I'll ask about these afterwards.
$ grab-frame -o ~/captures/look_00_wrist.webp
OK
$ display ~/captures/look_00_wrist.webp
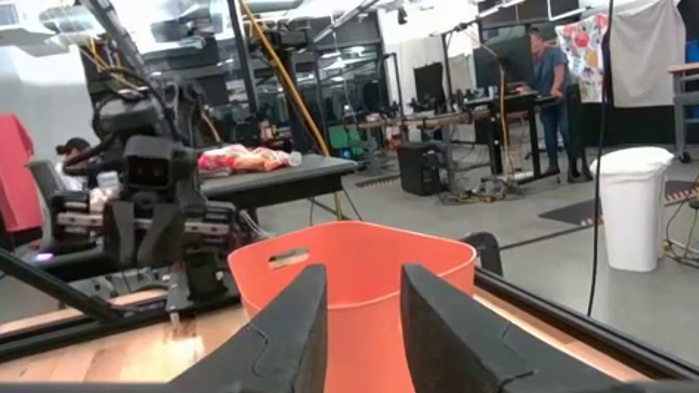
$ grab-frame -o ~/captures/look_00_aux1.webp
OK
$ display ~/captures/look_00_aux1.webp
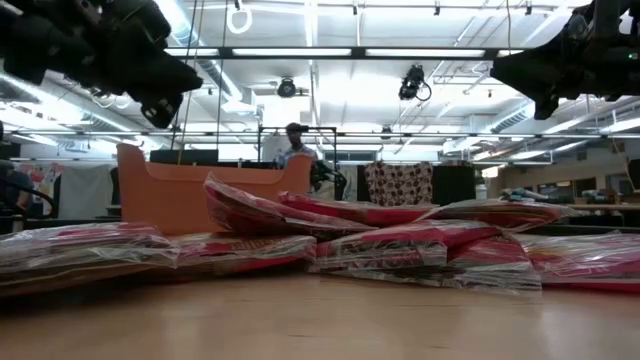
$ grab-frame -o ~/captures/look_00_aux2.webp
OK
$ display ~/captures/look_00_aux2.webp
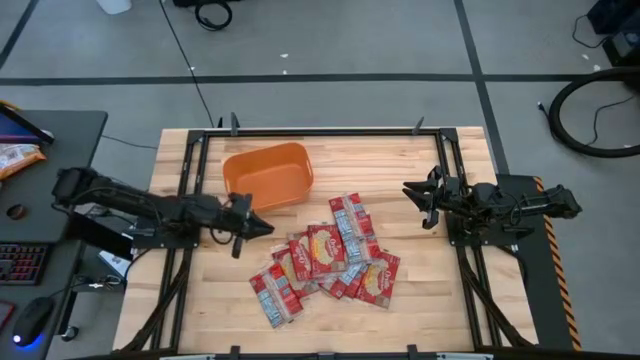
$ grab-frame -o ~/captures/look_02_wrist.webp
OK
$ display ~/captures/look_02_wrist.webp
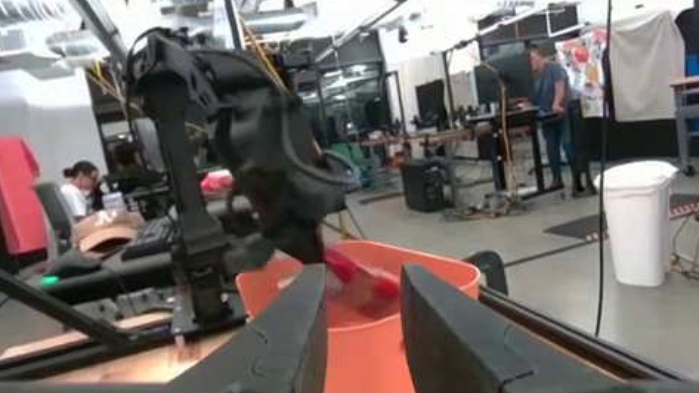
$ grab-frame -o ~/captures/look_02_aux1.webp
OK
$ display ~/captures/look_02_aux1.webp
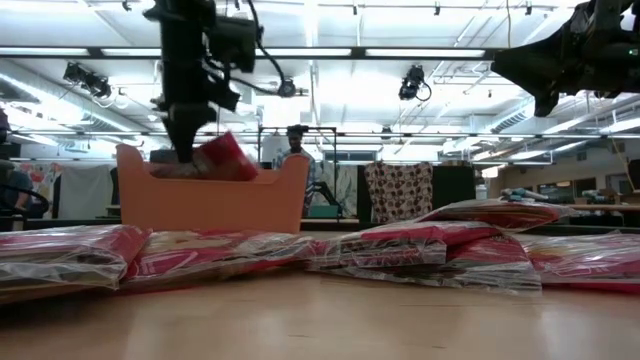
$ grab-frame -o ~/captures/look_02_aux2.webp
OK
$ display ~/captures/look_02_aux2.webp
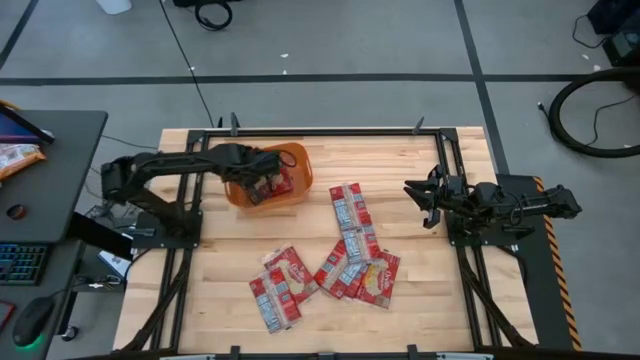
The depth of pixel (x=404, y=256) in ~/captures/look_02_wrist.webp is 0.58 m.
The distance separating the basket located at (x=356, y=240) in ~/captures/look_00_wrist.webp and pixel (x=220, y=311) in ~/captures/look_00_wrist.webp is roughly 0.25 m.
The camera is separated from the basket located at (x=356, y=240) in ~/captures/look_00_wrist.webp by 0.65 m.
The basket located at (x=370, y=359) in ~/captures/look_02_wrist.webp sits 0.40 m from the camera.
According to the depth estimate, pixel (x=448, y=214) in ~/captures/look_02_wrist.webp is 4.51 m from the camera.
